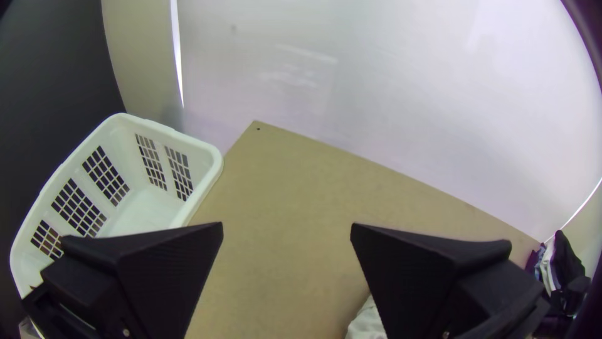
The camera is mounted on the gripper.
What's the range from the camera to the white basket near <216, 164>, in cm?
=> That's 37.8 centimeters.
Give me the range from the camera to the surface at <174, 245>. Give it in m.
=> The depth is 0.063 meters.
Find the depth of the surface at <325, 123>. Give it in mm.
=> Around 566 millimeters.
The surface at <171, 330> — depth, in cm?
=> The depth is 5.4 centimeters.
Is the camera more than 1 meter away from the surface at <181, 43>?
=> no
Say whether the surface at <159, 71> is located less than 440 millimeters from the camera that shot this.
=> no
